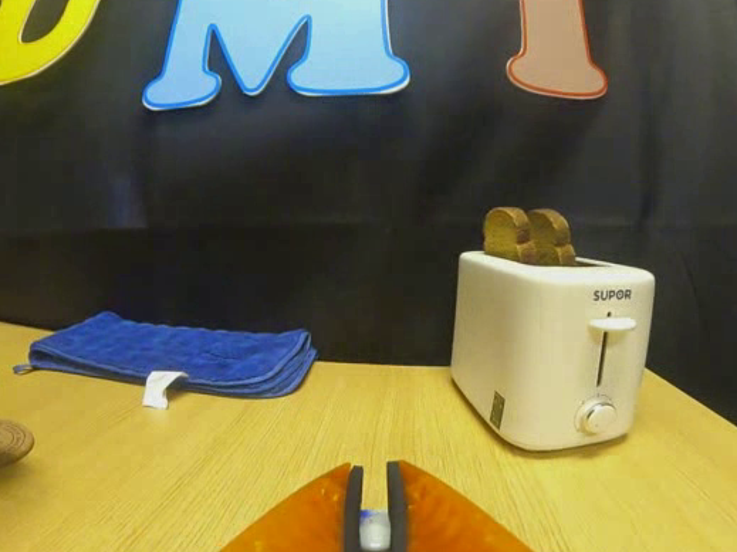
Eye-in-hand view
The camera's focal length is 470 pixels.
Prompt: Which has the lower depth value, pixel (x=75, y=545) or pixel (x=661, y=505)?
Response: pixel (x=75, y=545)

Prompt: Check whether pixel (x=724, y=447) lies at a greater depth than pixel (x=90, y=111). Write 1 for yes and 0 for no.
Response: 0

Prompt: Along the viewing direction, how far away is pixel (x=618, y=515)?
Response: ~21.2 cm

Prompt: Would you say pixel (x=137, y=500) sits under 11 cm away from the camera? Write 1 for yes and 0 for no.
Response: 0

